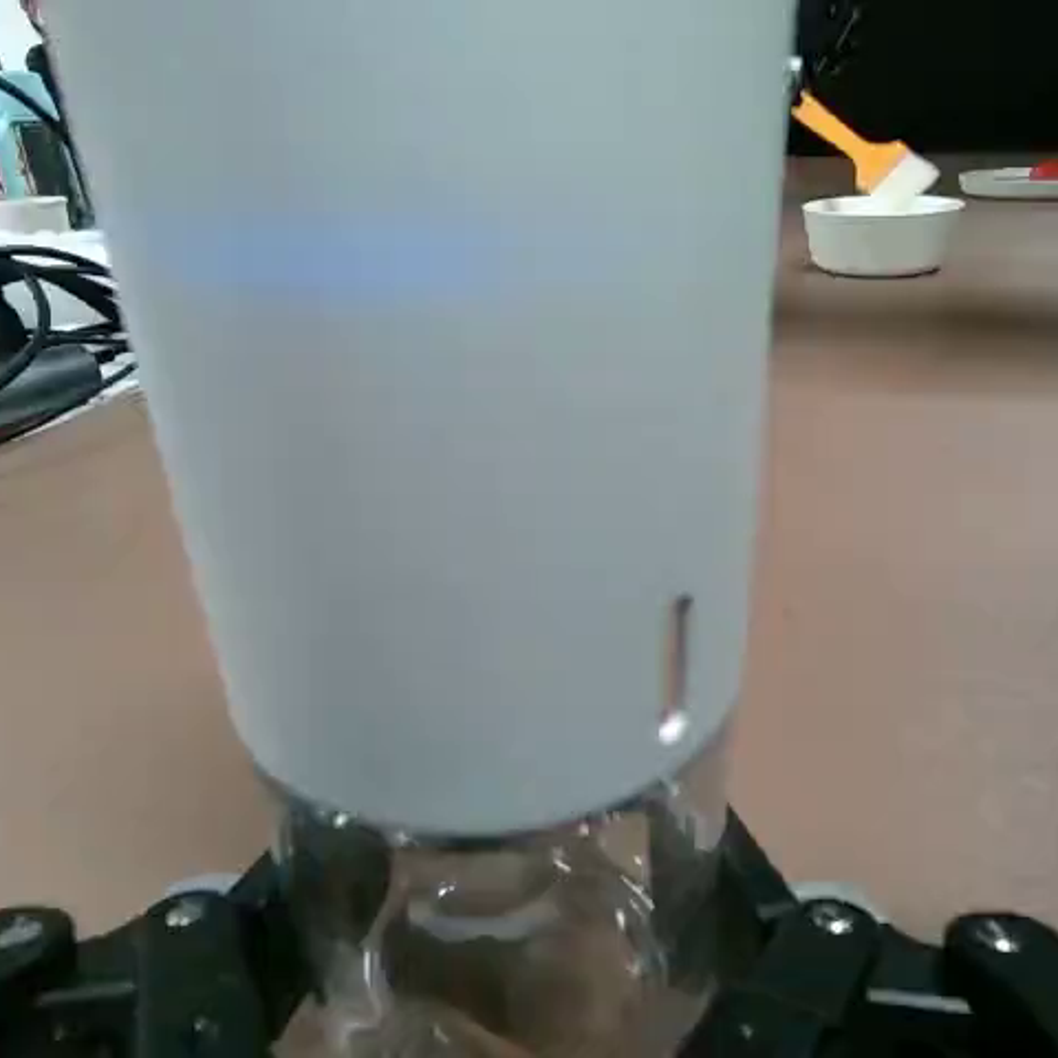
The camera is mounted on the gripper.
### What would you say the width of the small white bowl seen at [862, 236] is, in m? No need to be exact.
Approx. 0.05 meters

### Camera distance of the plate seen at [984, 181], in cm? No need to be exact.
Approx. 104 centimeters

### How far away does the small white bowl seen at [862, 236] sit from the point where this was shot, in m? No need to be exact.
Approx. 0.62 meters

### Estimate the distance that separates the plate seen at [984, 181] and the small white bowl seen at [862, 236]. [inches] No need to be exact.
Approx. 22 inches

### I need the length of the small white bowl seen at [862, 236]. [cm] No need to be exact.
Approx. 10 centimeters

